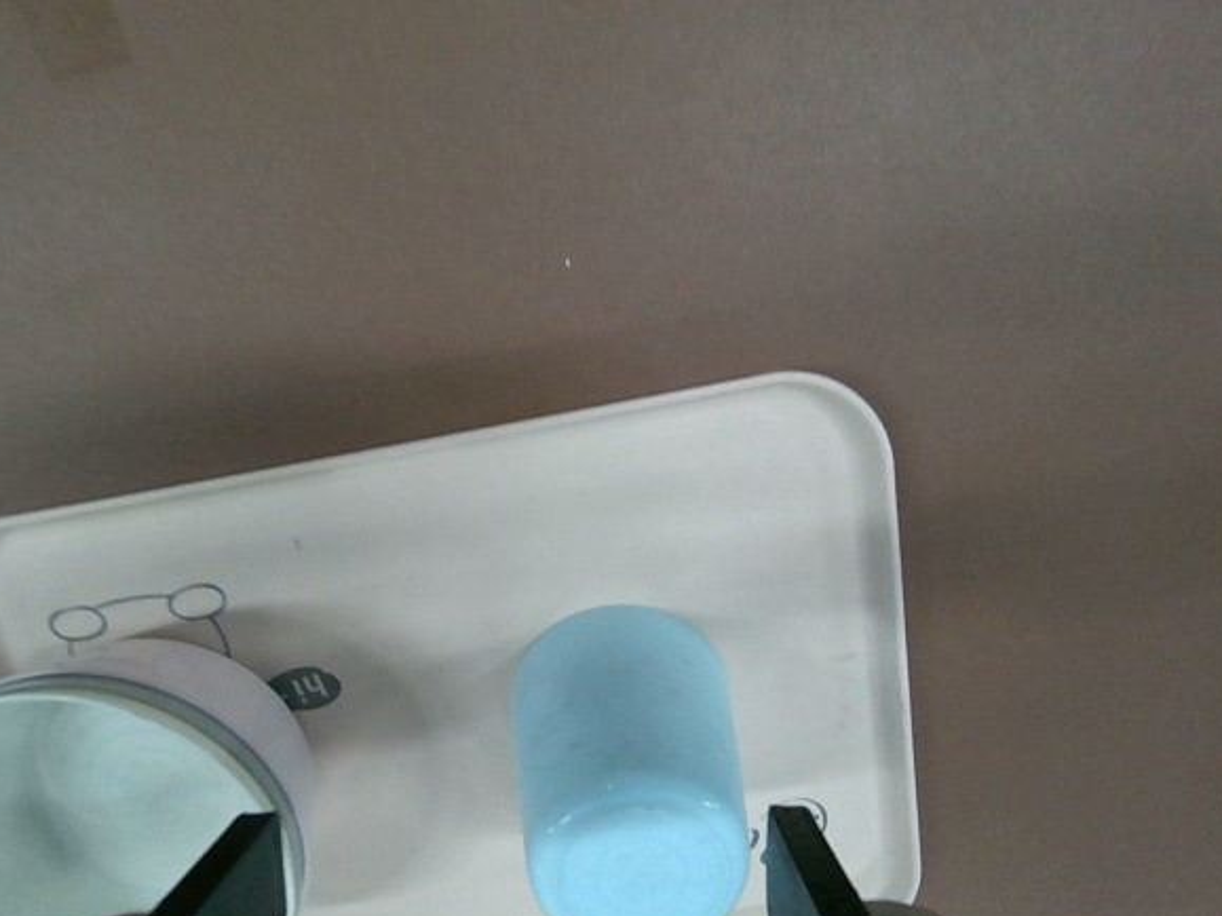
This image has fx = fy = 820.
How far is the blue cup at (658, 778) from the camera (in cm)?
22.0
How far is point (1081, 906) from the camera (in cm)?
31.3
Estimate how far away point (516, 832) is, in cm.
29.5
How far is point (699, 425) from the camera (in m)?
0.253
